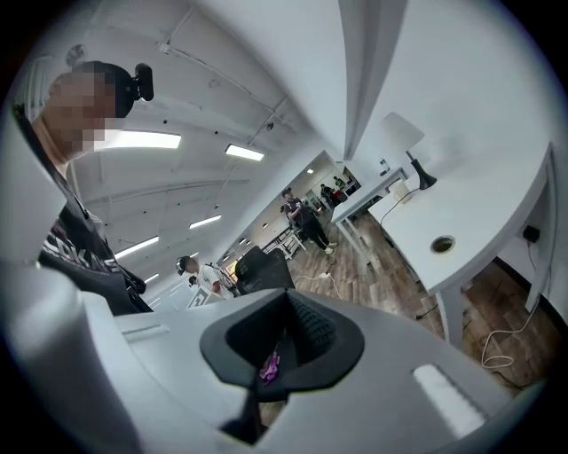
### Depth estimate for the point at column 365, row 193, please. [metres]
1.42 m

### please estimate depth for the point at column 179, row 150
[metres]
1.95 m

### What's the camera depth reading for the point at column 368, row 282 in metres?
1.23 m

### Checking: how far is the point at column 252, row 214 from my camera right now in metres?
4.78 m

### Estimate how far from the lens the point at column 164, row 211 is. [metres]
2.95 m

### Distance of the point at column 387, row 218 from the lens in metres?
0.54 m

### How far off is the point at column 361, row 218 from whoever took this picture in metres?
3.05 m

